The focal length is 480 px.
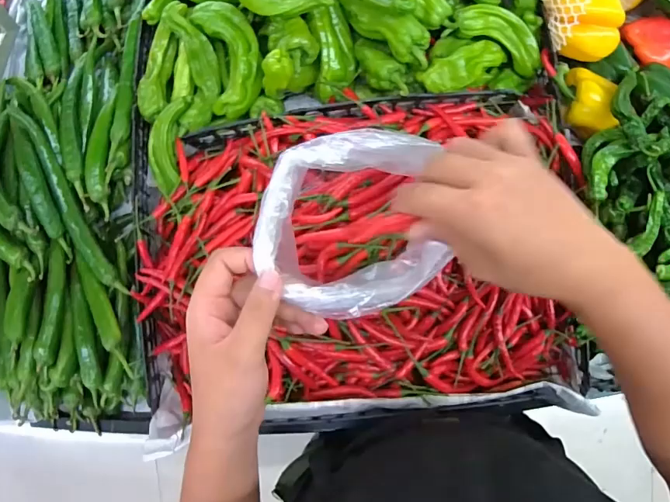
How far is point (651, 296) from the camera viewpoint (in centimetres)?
25.2

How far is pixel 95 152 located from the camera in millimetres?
508

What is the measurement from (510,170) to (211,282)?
0.670 feet

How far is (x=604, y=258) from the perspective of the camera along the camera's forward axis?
25.1cm

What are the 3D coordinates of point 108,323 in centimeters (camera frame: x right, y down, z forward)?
(-25.9, 7.9, 49.4)

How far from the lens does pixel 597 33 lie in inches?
17.68

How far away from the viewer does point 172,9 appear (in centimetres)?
49.3

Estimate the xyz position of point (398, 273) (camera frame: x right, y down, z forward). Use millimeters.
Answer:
(48, 17, 365)

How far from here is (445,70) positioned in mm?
472

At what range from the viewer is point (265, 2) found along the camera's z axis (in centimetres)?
45.8

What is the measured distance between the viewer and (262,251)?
1.055ft

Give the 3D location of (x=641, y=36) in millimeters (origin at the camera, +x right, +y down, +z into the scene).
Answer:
(413, -309, 515)

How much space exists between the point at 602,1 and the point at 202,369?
1.781 feet

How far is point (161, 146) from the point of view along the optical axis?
505 millimetres
